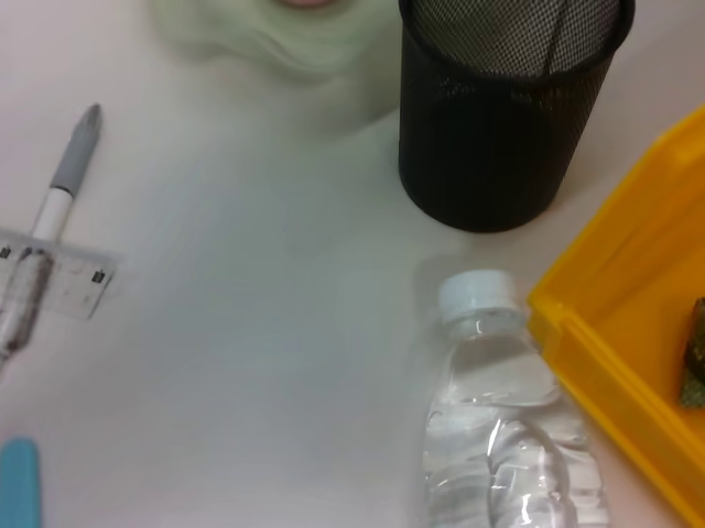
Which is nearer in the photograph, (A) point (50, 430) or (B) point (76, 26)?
(A) point (50, 430)

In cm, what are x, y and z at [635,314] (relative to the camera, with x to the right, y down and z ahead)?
(11.7, 2.0, 28.7)

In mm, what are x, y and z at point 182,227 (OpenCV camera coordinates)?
(-84, -19, 317)

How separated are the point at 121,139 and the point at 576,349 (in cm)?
24.4

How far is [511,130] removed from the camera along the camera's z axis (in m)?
0.246

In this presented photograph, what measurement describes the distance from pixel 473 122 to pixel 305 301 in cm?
10.8

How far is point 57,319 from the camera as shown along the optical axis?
0.974 feet

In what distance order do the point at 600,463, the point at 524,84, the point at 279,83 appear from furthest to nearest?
the point at 279,83 > the point at 600,463 > the point at 524,84

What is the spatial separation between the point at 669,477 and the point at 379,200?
0.549 ft

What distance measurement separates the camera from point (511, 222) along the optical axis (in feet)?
1.000

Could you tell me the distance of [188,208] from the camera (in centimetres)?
32.1

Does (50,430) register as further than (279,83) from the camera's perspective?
No

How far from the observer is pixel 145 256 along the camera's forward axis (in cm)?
31.0

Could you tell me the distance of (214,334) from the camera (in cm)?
29.1

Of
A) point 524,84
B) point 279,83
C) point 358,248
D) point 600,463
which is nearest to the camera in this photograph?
point 524,84

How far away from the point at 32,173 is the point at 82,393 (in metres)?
0.122

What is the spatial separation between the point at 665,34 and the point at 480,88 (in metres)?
0.193

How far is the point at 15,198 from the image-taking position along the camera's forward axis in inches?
12.87

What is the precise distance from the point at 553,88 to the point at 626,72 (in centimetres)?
15.1

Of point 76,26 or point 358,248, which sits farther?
point 76,26

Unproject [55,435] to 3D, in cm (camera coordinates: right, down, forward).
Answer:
(-12.4, 6.9, 27.4)

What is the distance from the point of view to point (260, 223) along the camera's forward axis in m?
0.316

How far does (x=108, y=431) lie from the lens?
0.273 m
